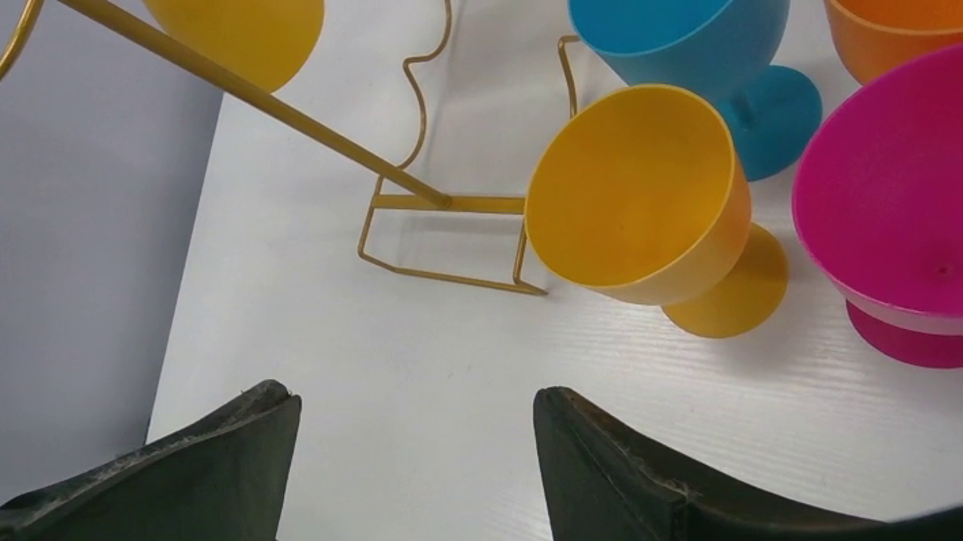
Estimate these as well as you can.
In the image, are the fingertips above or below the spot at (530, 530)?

above

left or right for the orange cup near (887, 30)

right

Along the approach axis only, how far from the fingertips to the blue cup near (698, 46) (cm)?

approximately 14.9 cm

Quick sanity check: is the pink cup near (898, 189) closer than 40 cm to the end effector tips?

yep

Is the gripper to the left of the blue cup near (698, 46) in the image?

yep

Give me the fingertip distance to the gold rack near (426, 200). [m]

approximately 0.300 m

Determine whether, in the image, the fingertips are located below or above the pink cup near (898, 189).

below

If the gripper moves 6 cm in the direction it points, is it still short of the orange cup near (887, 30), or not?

yep

